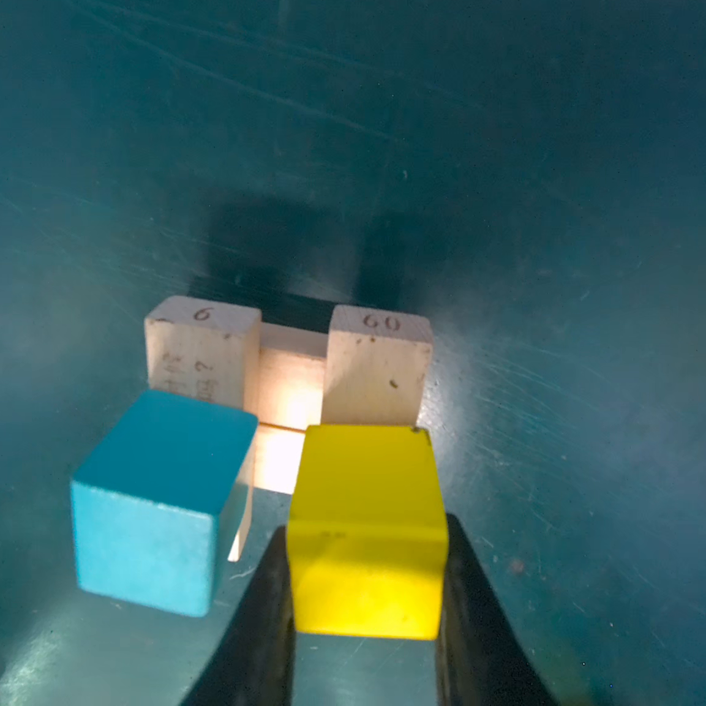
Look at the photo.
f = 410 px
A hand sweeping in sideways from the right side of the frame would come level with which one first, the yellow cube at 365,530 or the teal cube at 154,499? the yellow cube
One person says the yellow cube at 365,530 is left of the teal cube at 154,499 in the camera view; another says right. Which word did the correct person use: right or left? right
